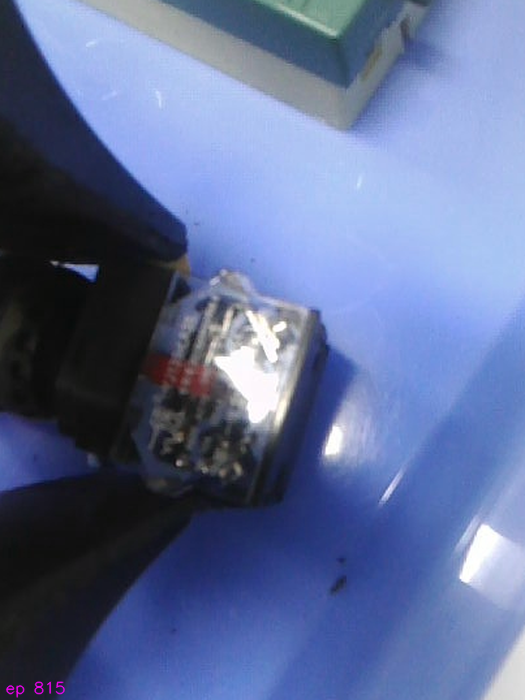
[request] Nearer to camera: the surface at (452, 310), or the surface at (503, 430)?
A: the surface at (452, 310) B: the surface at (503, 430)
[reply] B
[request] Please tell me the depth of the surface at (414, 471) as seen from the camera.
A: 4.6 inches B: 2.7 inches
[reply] A
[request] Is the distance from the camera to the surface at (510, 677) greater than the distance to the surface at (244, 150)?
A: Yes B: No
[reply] B
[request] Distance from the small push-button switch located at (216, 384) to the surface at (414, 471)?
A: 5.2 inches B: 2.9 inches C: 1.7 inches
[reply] C
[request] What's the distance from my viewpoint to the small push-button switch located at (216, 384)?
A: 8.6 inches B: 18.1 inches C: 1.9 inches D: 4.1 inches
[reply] D
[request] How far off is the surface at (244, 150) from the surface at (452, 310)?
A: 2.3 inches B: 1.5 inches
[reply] A
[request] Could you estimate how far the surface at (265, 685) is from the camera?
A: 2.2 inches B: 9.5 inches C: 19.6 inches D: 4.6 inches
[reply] D
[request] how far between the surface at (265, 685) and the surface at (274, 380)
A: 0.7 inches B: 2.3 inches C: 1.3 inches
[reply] B
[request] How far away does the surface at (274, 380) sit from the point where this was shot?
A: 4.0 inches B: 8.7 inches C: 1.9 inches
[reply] A
